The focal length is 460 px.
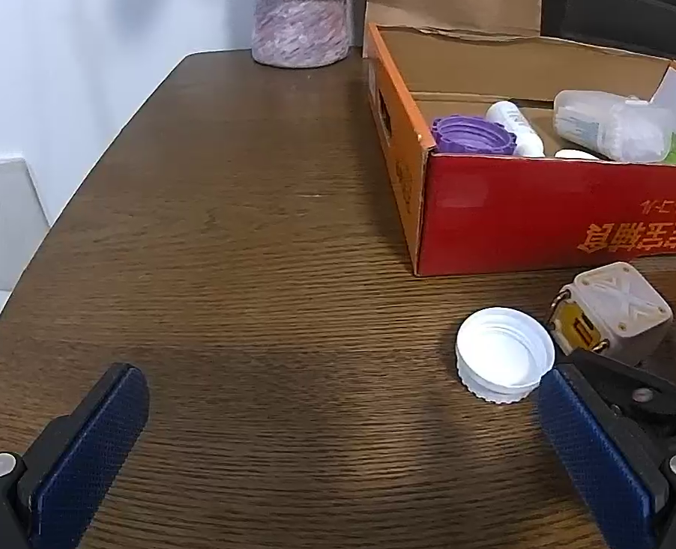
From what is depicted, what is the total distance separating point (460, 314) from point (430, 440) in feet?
0.217

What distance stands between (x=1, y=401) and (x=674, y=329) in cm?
32.9

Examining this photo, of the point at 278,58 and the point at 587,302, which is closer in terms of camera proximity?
the point at 587,302

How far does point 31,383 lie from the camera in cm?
17.3

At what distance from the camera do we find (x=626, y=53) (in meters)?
0.345

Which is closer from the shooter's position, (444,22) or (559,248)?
(559,248)

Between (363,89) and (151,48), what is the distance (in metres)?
0.322

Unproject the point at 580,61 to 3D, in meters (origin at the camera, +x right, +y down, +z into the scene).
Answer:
(0.228, -0.195, 0.355)

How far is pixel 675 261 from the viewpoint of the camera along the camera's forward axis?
0.230 metres

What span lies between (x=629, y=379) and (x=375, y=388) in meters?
0.097

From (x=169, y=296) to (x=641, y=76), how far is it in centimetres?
46.4

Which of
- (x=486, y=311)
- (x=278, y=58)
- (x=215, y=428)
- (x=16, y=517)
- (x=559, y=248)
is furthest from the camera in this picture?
(x=278, y=58)

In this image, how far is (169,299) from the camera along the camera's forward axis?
21.4 cm

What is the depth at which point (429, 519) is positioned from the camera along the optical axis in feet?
0.461

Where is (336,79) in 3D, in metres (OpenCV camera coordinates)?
(-0.002, -0.191, 0.424)

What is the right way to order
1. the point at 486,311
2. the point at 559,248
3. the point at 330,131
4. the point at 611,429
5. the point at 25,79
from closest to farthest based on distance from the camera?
the point at 611,429 → the point at 486,311 → the point at 559,248 → the point at 330,131 → the point at 25,79

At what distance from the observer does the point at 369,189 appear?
0.281 m

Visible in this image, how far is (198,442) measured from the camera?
0.161 meters

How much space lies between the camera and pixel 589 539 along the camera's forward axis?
0.127m

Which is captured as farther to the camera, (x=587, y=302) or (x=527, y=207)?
(x=527, y=207)

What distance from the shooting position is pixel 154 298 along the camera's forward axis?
215mm

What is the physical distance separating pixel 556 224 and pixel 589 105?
0.517ft

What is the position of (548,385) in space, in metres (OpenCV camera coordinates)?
(0.053, 0.029, 0.106)
